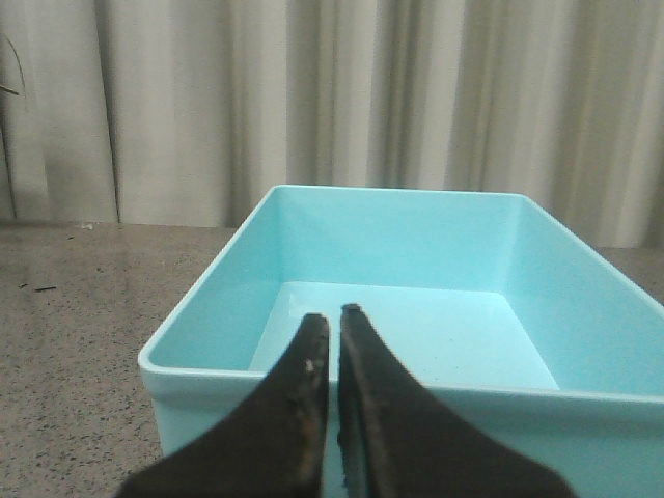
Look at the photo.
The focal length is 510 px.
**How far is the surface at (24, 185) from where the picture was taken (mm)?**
Around 662 millimetres

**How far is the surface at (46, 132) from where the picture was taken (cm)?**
Around 63.4 centimetres

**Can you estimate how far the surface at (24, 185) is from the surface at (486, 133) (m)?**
Around 0.594 metres

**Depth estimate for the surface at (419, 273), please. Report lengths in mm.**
Around 489 millimetres

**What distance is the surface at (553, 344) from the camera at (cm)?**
Around 36.2 centimetres

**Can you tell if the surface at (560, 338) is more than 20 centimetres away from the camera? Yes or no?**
Yes

